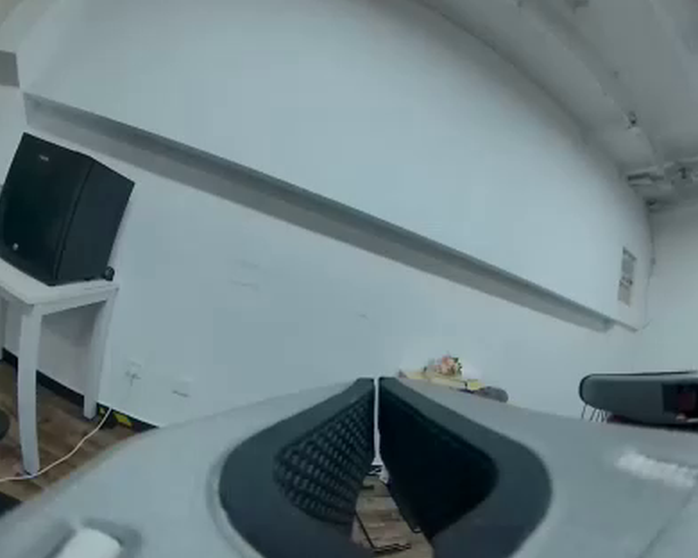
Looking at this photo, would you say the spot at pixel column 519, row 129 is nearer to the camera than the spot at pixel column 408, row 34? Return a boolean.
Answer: false
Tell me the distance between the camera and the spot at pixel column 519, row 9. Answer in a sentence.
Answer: The scene depth at the spot at pixel column 519, row 9 is 109 centimetres.
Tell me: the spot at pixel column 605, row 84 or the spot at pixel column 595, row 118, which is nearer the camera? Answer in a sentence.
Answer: Comparing how far the spot at pixel column 605, row 84 and the spot at pixel column 595, row 118 are from the camera, the nearer is the spot at pixel column 605, row 84.
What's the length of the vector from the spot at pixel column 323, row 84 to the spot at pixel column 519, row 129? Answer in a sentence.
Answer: The distance from the spot at pixel column 323, row 84 to the spot at pixel column 519, row 129 is 145 centimetres.
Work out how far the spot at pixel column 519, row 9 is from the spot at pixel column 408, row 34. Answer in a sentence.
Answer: The spot at pixel column 519, row 9 and the spot at pixel column 408, row 34 sit about 85 centimetres from each other.
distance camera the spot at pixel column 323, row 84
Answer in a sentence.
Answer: The range from the camera to the spot at pixel column 323, row 84 is 121 centimetres.
